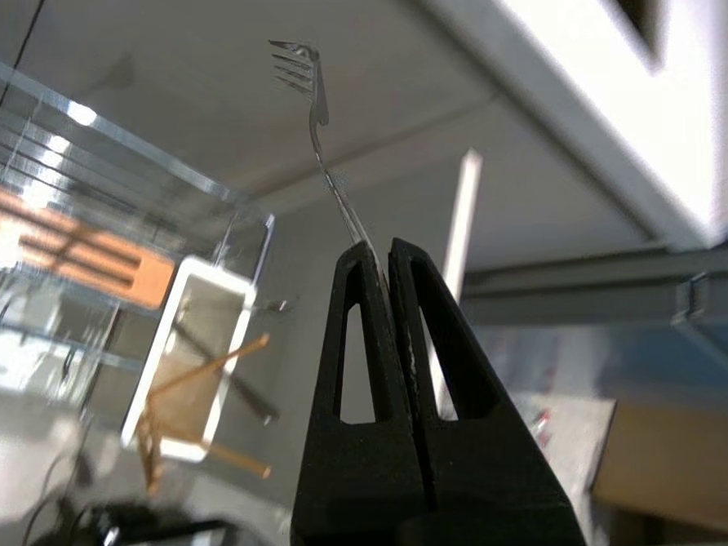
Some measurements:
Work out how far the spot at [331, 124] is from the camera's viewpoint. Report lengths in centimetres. 54.4 cm.
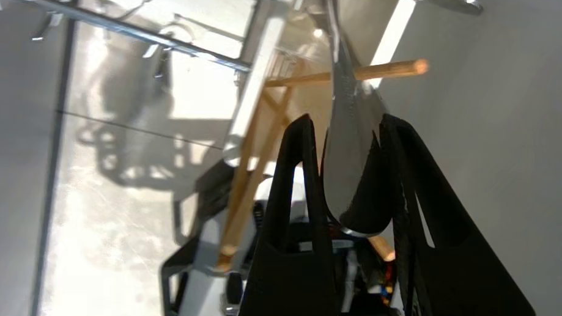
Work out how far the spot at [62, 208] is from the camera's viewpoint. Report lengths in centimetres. 91.0 cm.
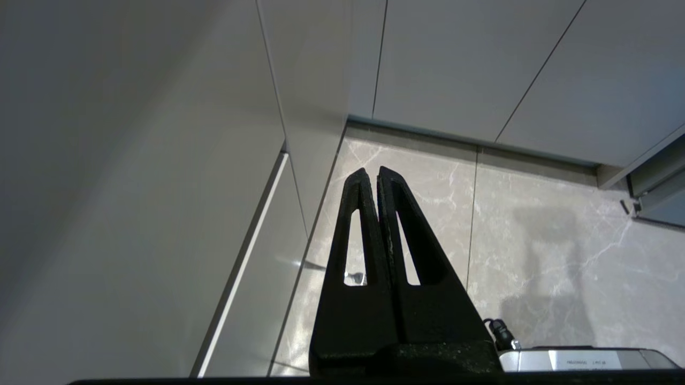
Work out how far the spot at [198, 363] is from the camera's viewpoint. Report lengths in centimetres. 29.9 cm.
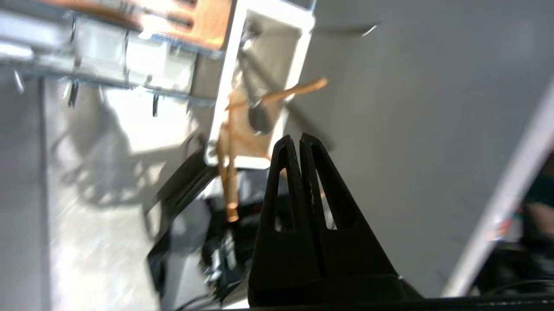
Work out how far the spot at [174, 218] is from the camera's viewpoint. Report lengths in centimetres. 68.1 cm.
